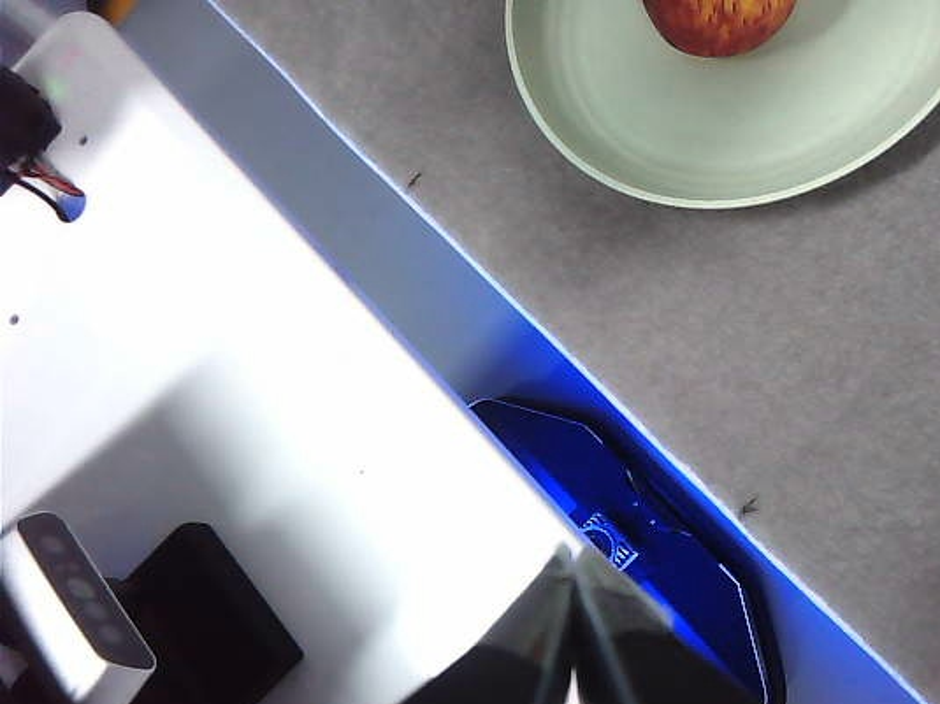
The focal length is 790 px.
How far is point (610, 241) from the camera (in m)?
0.352
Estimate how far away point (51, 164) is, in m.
0.436
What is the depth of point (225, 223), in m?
0.401
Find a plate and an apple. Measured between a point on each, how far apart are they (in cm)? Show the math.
Plate: at (670, 127), depth ≈ 35.0 cm
Apple: at (700, 27), depth ≈ 31.3 cm
Offset across the image ≈ 2.7 cm
Depth offset = 35.0 - 31.3 = 3.7 cm
Straight-line distance = √(offset across the image² + depth offset²) = √(2.7² + 3.7²) = 4.6 cm
